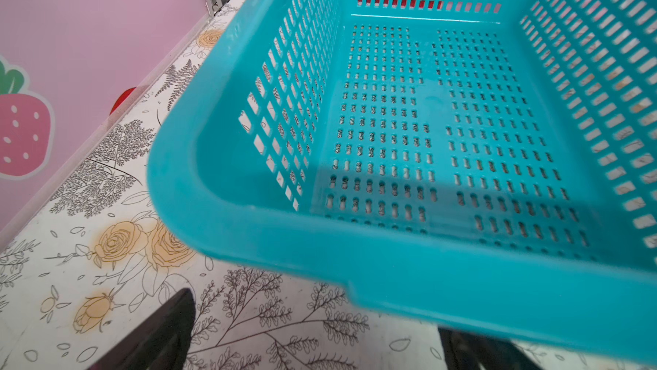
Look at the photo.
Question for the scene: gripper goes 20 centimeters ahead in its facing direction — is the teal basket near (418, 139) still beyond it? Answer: Nope.
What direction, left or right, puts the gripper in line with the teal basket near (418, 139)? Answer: Right.
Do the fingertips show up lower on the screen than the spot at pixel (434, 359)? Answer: Nope.
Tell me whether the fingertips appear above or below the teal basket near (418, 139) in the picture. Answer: Below.
